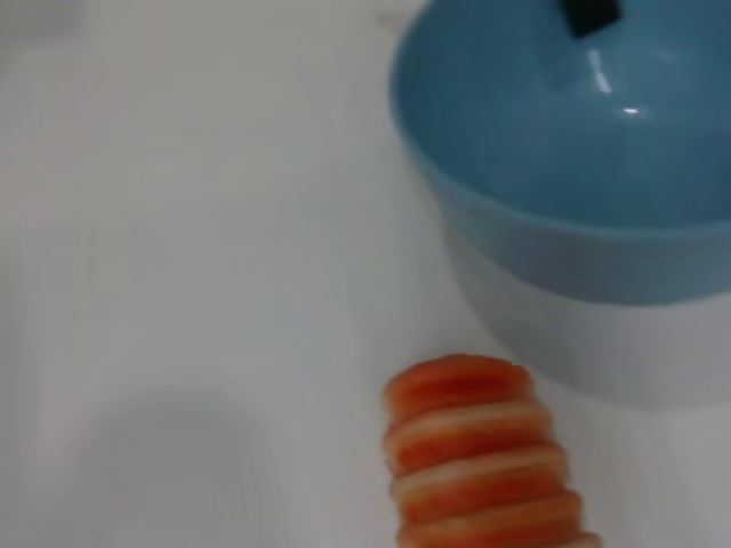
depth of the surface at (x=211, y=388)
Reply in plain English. The surface at (x=211, y=388) lies at roughly 25.2 centimetres from the camera.
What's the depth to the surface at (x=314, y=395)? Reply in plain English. The distance from the camera to the surface at (x=314, y=395) is 25.4 centimetres.
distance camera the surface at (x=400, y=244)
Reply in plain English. From the look of it, the surface at (x=400, y=244) is 28.6 centimetres from the camera.
